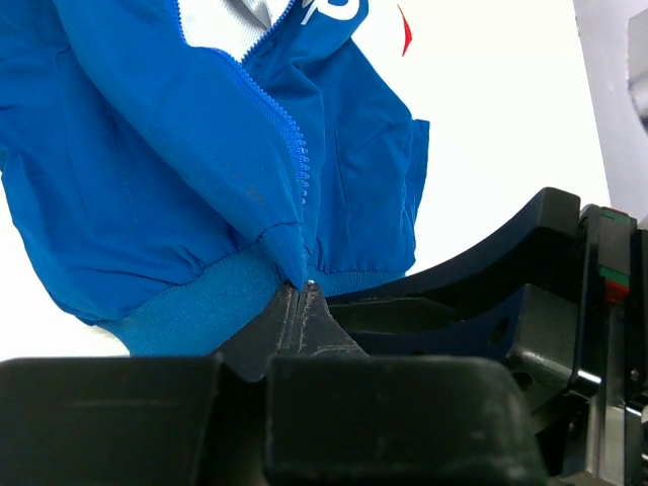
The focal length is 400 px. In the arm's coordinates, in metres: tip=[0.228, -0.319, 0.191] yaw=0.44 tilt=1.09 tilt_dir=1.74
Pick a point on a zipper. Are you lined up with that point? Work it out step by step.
Zipper: pixel (285, 122)
Going straight down, the gripper lands at: (257, 294)
Gap right in the image ≈ -0.002 m
Gap up in the image ≈ 0.074 m
Image right, in the arm's axes = (cos(yaw), sin(yaw)) = (cos(0.44), sin(0.44)) = (0.905, 0.426)
Image up, in the arm's axes = (-sin(yaw), cos(yaw)) = (-0.426, 0.905)
Move = gap right * image right + gap up * image up = -0.002 * (0.905, 0.426) + 0.074 * (-0.426, 0.905) = (-0.033, 0.066) m
New position = tip + move = (0.228, -0.319) + (-0.033, 0.066) = (0.195, -0.253) m
Distance to move = sqrt((-0.033)^2 + 0.066^2) = 0.074 m
Lined up (within 0.02 m)? 0.074 >= 0.02, so no
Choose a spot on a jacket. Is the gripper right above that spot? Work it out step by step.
Jacket: pixel (192, 166)
Going straight down, the gripper lands at: (257, 294)
Gap right in the image ≈ -0.038 m
Gap up in the image ≈ 0.052 m
Image right, in the arm's axes = (cos(yaw), sin(yaw)) = (cos(0.44), sin(0.44)) = (0.905, 0.426)
Image up, in the arm's axes = (-sin(yaw), cos(yaw)) = (-0.426, 0.905)
Move = gap right * image right + gap up * image up = -0.038 * (0.905, 0.426) + 0.052 * (-0.426, 0.905) = (-0.057, 0.031) m
New position = tip + move = (0.228, -0.319) + (-0.057, 0.031) = (0.171, -0.288) m
Distance to move = sqrt((-0.057)^2 + 0.031^2) = 0.065 m
Lined up (within 0.02 m)? 0.065 >= 0.02, so no
